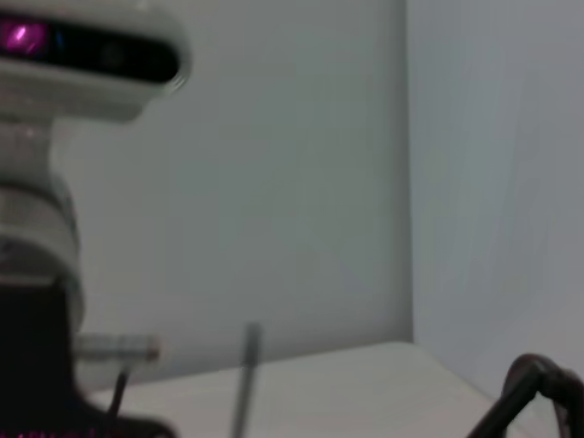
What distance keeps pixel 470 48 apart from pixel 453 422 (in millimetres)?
332

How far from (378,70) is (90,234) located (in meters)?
0.328

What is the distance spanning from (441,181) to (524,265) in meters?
0.143

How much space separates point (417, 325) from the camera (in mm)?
815

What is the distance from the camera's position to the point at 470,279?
696mm

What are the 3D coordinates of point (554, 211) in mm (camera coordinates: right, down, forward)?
(203, -6, 563)

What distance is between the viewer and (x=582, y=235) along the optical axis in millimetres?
538

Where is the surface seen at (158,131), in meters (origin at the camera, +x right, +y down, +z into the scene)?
(-0.125, -0.082, 0.682)

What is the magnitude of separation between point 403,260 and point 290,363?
168 millimetres

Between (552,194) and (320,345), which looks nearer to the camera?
(552,194)

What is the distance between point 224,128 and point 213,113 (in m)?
0.018

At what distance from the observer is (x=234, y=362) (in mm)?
761

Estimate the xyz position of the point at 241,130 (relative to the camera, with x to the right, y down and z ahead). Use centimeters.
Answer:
(-4.9, -8.7, 71.0)

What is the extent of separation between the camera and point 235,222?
2.390 feet

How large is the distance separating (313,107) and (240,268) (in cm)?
17.9

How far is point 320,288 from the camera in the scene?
77.7cm

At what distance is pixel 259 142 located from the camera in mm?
719

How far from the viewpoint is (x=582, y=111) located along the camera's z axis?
20.42 inches

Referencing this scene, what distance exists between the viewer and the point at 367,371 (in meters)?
0.757

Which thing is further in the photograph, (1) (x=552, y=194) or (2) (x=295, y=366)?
(2) (x=295, y=366)
